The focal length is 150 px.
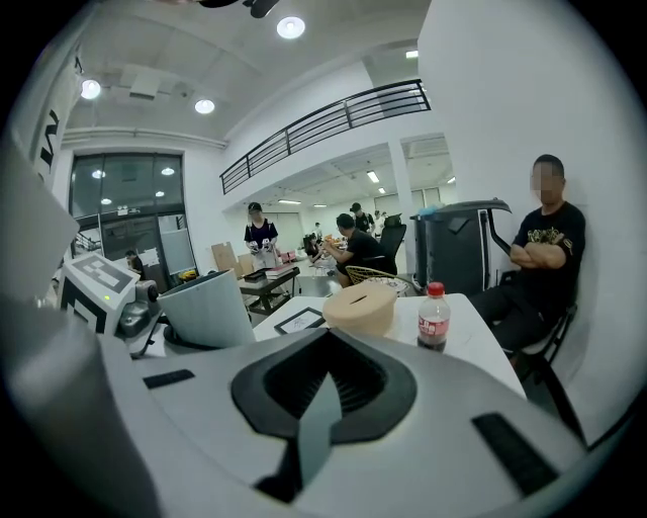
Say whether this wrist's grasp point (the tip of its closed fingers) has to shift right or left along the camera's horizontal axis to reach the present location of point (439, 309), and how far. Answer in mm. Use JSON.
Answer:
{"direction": "right", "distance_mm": 208}

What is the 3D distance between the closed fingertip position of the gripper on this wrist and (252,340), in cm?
8.4

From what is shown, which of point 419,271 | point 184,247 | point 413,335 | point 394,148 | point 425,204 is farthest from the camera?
point 425,204

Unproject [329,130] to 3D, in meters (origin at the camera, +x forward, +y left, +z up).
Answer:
(2.657, -0.036, 2.641)

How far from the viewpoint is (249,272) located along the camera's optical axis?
528.5 cm

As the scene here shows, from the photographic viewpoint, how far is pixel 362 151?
247.0cm

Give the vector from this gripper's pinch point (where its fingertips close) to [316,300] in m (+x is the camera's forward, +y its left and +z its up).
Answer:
(0.512, 0.036, -0.131)

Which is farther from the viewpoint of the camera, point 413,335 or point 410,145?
point 410,145

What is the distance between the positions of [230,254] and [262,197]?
213.0 cm

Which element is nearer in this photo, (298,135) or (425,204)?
(298,135)

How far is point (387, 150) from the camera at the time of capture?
2794mm

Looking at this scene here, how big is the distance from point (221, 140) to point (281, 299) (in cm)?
617.3

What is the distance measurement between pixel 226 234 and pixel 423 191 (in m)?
7.741

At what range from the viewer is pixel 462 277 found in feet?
2.902

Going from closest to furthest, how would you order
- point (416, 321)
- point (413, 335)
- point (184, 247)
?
point (413, 335) < point (416, 321) < point (184, 247)

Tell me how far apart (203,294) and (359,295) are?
382 mm

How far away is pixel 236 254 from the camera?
4.995 meters

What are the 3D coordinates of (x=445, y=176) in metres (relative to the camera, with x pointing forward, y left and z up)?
(4.350, -4.271, 2.899)

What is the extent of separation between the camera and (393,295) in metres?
0.369

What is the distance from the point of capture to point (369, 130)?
223.3 centimetres

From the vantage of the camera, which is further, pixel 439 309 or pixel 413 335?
pixel 413 335

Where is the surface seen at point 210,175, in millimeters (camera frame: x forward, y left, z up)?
(4093, 3955, 2753)

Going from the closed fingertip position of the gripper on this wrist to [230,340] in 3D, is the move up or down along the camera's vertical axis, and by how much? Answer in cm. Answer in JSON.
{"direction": "down", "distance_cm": 2.3}

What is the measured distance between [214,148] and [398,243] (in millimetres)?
6587

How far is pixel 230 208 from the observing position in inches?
183.11

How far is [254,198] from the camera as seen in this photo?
14.415 ft

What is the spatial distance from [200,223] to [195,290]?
5.540 m
